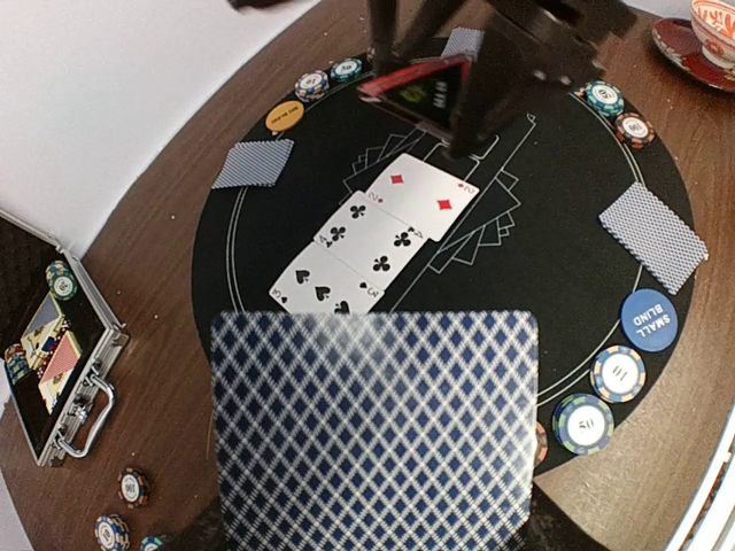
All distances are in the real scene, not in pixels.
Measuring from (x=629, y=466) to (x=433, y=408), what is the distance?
24.1cm

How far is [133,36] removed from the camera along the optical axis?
363 millimetres

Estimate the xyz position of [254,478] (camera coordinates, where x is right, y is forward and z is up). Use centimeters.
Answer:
(-2.2, 6.2, -3.5)

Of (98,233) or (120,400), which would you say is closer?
(120,400)

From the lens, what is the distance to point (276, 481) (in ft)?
0.204

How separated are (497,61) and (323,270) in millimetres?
231

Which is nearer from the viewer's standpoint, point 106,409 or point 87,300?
point 106,409

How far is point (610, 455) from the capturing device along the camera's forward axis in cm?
21.6

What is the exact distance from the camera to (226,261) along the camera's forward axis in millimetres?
355

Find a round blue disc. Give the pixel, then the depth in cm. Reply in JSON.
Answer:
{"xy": [649, 319], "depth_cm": 23.6}

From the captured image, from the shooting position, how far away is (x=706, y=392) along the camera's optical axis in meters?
0.208

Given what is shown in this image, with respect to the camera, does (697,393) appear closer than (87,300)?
Yes

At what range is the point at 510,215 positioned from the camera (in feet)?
0.983

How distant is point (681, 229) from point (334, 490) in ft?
1.100

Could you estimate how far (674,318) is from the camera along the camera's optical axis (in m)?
0.230

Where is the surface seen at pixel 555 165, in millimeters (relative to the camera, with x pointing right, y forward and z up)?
(157, 306, 107)

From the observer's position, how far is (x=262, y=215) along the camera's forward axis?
0.365 meters

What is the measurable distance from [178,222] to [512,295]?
36.1 cm
